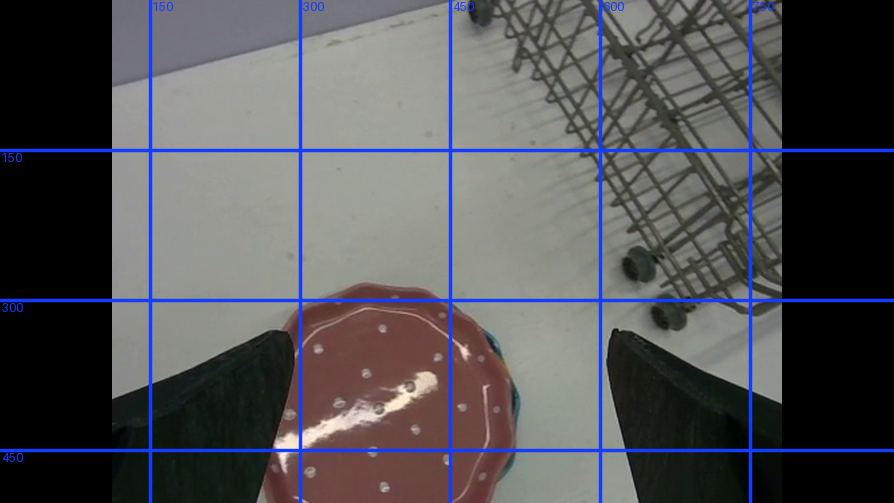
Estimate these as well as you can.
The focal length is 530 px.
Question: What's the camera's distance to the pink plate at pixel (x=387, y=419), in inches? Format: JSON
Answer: {"answer_in": 14.8}

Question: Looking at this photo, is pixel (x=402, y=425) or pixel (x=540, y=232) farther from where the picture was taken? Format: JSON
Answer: {"answer": "pixel (x=540, y=232)"}

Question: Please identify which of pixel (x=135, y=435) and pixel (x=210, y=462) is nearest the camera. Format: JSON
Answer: {"answer": "pixel (x=135, y=435)"}

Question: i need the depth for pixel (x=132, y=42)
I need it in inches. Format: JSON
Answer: {"answer_in": 19.5}

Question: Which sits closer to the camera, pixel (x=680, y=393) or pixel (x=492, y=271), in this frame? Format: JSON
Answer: {"answer": "pixel (x=680, y=393)"}

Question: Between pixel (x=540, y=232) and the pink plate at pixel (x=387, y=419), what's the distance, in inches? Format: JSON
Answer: {"answer_in": 9.1}

